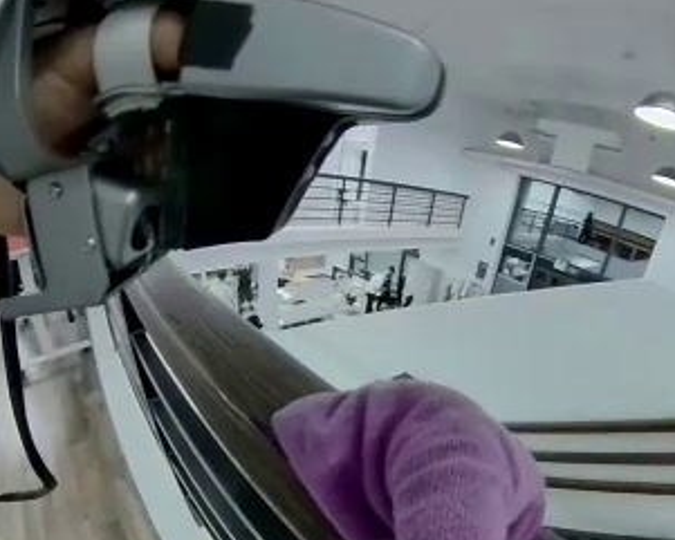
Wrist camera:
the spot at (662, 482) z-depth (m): 0.8
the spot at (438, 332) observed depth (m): 1.9
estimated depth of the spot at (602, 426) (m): 1.0
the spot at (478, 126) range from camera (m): 7.4
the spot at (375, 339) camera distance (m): 2.3
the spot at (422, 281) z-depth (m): 9.2
